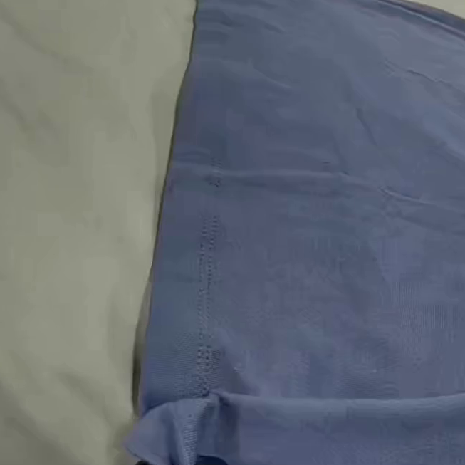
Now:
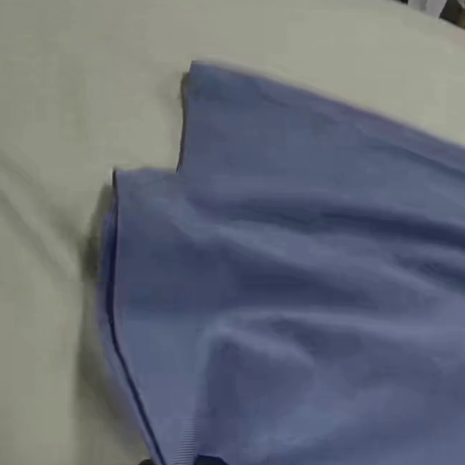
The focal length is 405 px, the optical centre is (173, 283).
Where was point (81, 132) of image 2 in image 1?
[133, 36]
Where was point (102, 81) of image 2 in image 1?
[150, 0]
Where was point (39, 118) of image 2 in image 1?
[92, 27]
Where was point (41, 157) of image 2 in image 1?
[96, 54]
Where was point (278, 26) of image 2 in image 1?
out of view
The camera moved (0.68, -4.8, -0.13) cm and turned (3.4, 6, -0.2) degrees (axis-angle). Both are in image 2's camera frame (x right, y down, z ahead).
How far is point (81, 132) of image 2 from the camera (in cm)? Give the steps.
In image 1: (133, 36)
Lens distortion: too large to triangulate
Depth by eye ≈ 21.9 cm
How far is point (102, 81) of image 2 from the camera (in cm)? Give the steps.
In image 1: (150, 0)
Lens distortion: too large to triangulate
Depth by eye ≈ 25.3 cm
